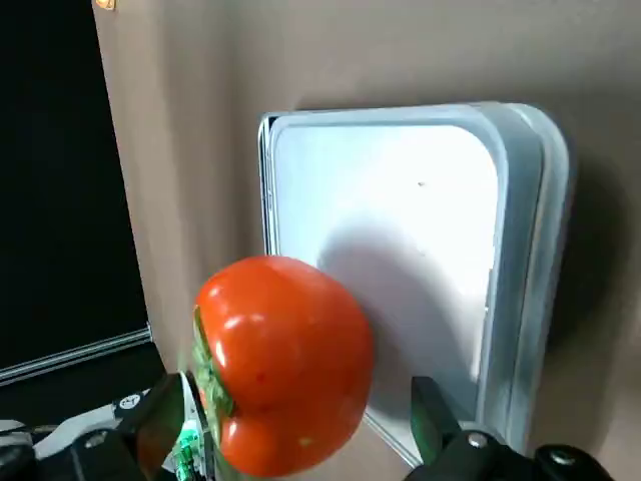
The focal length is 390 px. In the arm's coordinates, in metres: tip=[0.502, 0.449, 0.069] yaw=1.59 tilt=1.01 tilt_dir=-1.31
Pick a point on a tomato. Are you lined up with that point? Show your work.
Tomato: at (283, 362)
Going straight down, the gripper lands at: (300, 378)
Gap right in the picture ≈ 0.009 m (measured parallel to the ground, though from here the point appears left of the landing spot)
Gap up in the picture ≈ 0.017 m
Picture right, in the arm's axes = (cos(yaw), sin(yaw)) = (cos(1.59), sin(1.59)) = (-0.019, 1.000)
Picture up, in the arm's axes = (-sin(yaw), cos(yaw)) = (-1.000, -0.019)
Move = gap right * picture right + gap up * picture up = 0.009 * (-0.019, 1.000) + 0.017 * (-1.000, -0.019) = (-0.017, 0.009) m
Goal = tip + move = (0.502, 0.449) + (-0.017, 0.009) = (0.485, 0.458) m
Length of the move = sqrt((-0.017)^2 + 0.009^2) = 0.019 m
Lined up (within 0.02 m)? 0.019 < 0.02, so yes
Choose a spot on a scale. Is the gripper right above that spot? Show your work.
Scale: at (402, 201)
Going straight down, the gripper lands at: (300, 378)
Gap right in the picture ≈ 0.013 m
Gap up in the picture ≈ 0.070 m
Picture right, in the arm's axes = (cos(yaw), sin(yaw)) = (cos(1.59), sin(1.59)) = (-0.019, 1.000)
Picture up, in the arm's axes = (-sin(yaw), cos(yaw)) = (-1.000, -0.019)
Move = gap right * picture right + gap up * picture up = 0.013 * (-0.019, 1.000) + 0.070 * (-1.000, -0.019) = (-0.070, 0.012) m
Goal = tip + move = (0.502, 0.449) + (-0.070, 0.012) = (0.432, 0.461) m
Length of the move = sqrt((-0.070)^2 + 0.012^2) = 0.071 m
Lined up (within 0.02 m)? 0.071 >= 0.02, so no
